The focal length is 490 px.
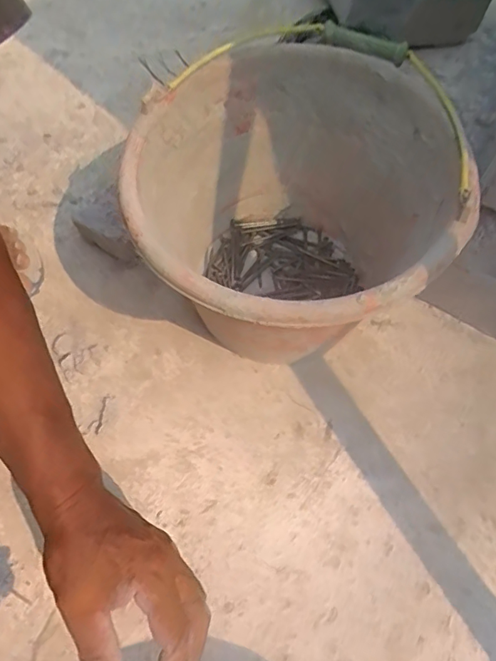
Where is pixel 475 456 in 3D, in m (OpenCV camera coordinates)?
(0.217, 0.120, 0.471)

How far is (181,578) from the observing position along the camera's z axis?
12.46 inches

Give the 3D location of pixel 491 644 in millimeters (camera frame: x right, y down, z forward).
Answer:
(203, 262, 411)

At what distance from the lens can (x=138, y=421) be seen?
48.3 cm

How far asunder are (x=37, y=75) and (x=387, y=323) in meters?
0.613

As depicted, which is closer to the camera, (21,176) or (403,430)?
(403,430)

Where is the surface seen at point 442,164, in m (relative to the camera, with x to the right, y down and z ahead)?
(0.159, -0.136, 0.403)

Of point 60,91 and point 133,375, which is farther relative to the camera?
point 60,91

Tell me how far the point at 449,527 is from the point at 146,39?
78.0 cm

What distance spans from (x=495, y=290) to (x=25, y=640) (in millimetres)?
519

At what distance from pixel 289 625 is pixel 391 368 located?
0.259 meters

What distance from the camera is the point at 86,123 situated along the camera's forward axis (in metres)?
0.666

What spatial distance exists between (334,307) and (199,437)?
22.3 cm

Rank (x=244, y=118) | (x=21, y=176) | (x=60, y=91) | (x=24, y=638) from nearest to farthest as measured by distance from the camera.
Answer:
(x=24, y=638), (x=244, y=118), (x=21, y=176), (x=60, y=91)

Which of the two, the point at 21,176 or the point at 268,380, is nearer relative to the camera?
the point at 268,380

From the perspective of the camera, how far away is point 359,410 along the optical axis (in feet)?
1.615

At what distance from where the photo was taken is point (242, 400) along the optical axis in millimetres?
493

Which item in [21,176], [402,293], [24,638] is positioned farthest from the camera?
[21,176]

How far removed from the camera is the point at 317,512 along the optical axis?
0.451 metres

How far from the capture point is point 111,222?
0.555 meters

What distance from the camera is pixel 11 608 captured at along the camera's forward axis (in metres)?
0.412

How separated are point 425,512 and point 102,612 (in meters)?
0.297

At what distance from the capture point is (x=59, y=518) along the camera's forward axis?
30.9 centimetres
